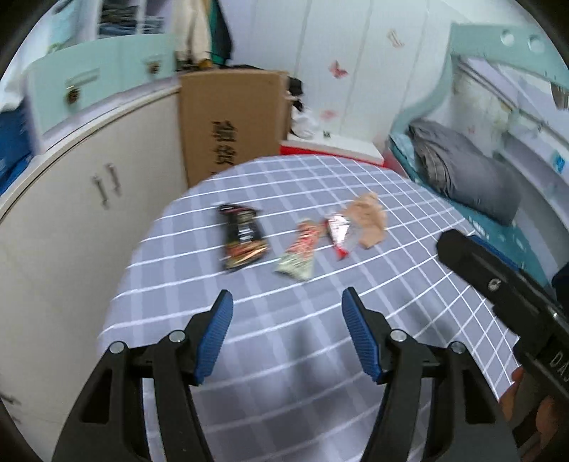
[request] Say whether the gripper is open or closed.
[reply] The gripper is open.
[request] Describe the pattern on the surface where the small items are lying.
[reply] A grid of light lines on grey-blue
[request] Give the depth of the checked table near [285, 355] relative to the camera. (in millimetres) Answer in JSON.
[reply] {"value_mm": 155}
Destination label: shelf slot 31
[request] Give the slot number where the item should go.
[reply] The item should go in shelf slot 31.
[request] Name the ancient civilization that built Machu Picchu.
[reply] Machu Picchu was built by the Inca.
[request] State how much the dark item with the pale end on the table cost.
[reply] Can't tell from the photo.
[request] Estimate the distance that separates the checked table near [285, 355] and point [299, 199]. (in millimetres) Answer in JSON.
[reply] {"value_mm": 205}
